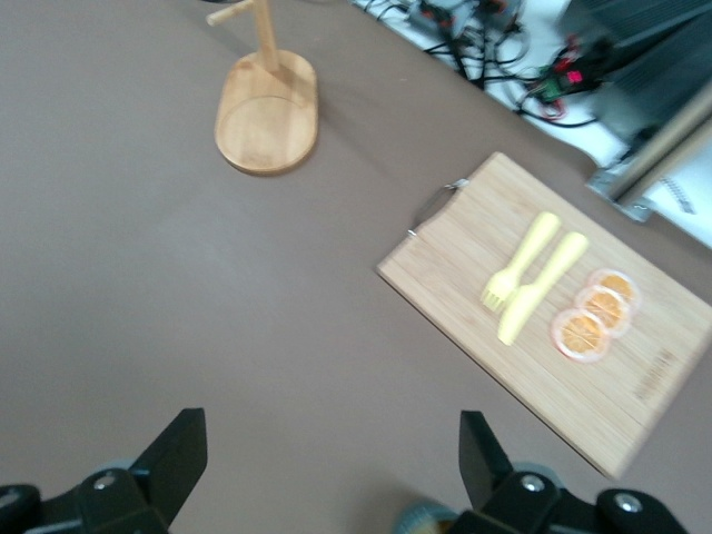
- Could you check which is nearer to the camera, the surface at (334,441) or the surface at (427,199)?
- The surface at (334,441)
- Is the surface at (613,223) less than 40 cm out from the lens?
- No
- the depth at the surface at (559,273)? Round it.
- 51 cm
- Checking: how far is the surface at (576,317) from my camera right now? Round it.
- 48 cm
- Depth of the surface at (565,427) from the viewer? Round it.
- 45 cm
